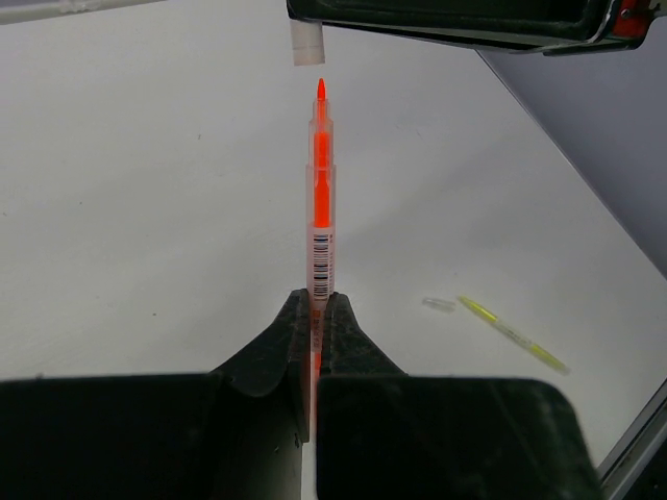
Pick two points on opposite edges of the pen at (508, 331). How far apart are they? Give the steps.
True size ≈ 14.8 cm
Edges: (459, 297), (567, 372)
Size in the image = sqrt((567 - 459)^2 + (372 - 297)^2) = 131 px
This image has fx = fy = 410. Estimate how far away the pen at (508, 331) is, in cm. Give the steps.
Distance = focal length * true size / size in the image = 410 * 14.8 / 131 = 46.3 cm
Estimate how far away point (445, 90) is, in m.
0.570
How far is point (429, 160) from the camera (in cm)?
50.8
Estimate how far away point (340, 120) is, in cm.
49.0
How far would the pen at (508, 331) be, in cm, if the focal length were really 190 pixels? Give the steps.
Distance = focal length * true size / size in the image = 190 * 14.8 / 131 = 21.5 cm
